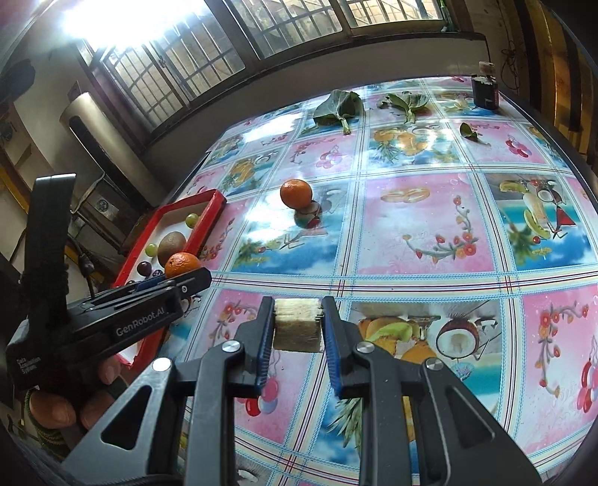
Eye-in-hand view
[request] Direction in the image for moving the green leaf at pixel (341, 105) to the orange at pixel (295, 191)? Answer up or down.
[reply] down
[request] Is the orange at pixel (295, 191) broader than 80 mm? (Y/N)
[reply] N
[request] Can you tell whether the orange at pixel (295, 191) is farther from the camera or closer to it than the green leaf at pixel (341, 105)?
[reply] closer
